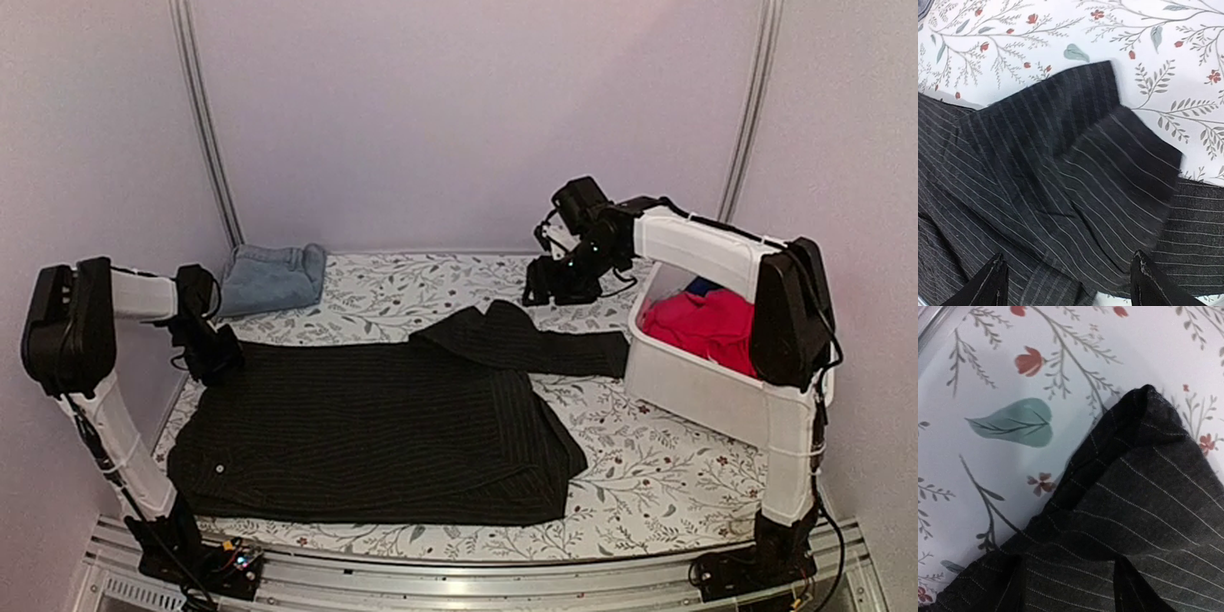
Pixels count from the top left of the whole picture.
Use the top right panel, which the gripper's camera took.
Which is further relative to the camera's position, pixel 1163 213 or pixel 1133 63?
pixel 1133 63

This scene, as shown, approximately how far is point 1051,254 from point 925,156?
0.745ft

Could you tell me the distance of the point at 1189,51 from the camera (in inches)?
6.92

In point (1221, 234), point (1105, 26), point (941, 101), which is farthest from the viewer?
point (941, 101)

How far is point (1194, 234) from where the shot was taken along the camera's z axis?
0.546 feet

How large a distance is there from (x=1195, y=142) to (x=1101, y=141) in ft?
0.288

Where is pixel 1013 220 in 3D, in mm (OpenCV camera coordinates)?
(-61, 72, 219)

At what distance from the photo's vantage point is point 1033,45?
22.6cm

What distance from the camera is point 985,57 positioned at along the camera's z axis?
0.247m

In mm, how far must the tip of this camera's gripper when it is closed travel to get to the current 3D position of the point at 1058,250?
115

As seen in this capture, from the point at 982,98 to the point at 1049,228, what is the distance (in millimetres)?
171

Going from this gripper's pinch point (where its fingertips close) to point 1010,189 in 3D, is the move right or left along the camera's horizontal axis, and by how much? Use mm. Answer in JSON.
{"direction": "left", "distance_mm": 61}

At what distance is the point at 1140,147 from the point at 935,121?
0.268 meters

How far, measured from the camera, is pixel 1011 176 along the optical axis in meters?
0.216

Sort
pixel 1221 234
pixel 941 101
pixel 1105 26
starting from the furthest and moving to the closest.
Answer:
pixel 941 101 > pixel 1105 26 > pixel 1221 234

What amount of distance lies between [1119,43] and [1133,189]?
0.468ft

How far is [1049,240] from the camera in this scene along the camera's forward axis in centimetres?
20.3

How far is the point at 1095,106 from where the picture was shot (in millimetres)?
196

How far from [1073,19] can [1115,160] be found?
0.532 ft

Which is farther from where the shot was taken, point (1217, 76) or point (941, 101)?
point (941, 101)

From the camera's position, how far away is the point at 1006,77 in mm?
236

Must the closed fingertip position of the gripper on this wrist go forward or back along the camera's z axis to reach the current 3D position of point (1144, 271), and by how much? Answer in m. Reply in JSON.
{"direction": "back", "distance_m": 0.019}

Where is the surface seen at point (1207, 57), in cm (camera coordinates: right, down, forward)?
(13.4, -9.3, 17.0)

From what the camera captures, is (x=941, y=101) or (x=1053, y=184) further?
(x=941, y=101)

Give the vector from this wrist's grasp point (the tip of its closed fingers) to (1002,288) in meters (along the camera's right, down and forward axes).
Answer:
(-0.030, 0.010, -0.011)

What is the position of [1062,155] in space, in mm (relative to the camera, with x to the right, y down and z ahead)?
(-8, 2, 200)

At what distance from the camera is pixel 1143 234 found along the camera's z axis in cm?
17.1
